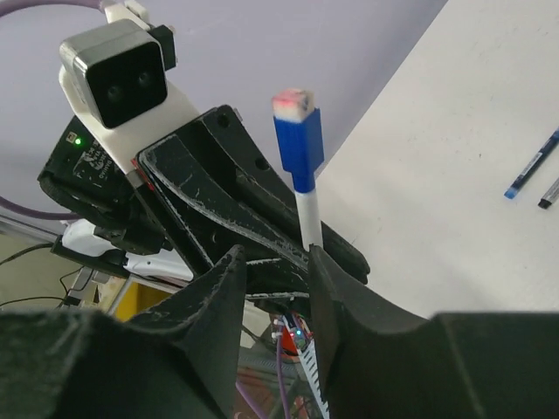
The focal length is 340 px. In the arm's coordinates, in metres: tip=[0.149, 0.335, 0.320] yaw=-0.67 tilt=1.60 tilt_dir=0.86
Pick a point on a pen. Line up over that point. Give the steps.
Pen: pixel (527, 176)
Where the gripper would land: (303, 264)
Offset right in the image: about 0.077 m
Offset up in the image: about 0.196 m
Image right, in the arm's axes = (cos(yaw), sin(yaw)) = (cos(-0.67), sin(-0.67)) = (0.784, -0.621)
Image up, in the arm's axes = (-sin(yaw), cos(yaw)) = (0.621, 0.784)
Move = offset right * image right + offset up * image up = 0.077 * (0.784, -0.621) + 0.196 * (0.621, 0.784) = (0.182, 0.106) m
Goal = tip + move = (0.149, 0.335) + (0.182, 0.106) = (0.331, 0.441) m
Length of the move = sqrt(0.182^2 + 0.106^2) = 0.211 m
Lined up before moving (within 0.02 m)? 0.211 >= 0.02, so no
